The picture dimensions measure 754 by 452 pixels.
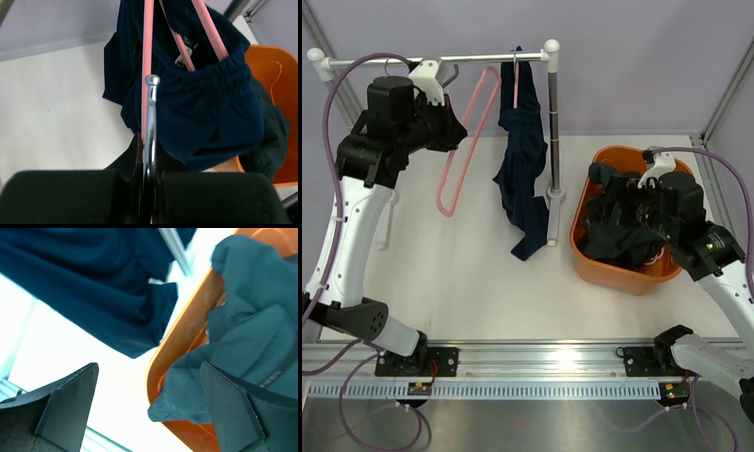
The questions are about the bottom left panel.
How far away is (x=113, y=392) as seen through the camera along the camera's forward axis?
49.6cm

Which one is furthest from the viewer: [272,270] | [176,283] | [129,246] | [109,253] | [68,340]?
[68,340]

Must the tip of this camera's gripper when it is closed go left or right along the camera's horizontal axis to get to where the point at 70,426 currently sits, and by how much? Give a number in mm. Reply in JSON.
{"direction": "left", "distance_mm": 42}

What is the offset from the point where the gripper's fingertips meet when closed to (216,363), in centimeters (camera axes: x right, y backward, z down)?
(8.1, -6.8, 0.7)

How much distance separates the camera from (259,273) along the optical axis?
0.249m

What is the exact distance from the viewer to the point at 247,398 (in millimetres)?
78

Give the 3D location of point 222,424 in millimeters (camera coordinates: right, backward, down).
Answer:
(42, -104, 48)

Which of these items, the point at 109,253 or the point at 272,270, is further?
the point at 109,253

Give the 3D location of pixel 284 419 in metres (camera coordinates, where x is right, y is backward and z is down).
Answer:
(0.042, -0.057, 0.024)

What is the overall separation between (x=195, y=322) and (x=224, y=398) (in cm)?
24.5

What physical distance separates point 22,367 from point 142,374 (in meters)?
0.511

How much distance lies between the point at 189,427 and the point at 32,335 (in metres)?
0.682

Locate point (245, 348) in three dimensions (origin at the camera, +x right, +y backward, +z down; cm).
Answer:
(11.5, -22.0, 0.9)

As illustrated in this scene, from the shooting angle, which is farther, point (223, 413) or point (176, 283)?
point (176, 283)

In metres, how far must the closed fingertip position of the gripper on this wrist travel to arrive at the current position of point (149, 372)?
0.140

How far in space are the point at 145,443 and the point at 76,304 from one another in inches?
13.73

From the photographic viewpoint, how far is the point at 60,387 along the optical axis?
0.300ft

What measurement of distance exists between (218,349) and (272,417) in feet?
0.602

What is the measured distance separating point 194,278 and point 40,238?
324mm

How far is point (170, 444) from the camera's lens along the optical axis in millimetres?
406

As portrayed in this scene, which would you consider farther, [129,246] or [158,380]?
[129,246]

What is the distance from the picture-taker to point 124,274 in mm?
377

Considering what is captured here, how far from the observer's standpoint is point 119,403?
0.481 m

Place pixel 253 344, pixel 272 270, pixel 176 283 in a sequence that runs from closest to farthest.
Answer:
pixel 253 344 < pixel 272 270 < pixel 176 283

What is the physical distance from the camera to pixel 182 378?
0.221 metres

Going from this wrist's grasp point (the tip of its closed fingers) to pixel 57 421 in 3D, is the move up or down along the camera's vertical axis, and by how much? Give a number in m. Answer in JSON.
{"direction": "down", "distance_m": 0.018}

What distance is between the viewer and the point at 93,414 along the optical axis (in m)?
0.506
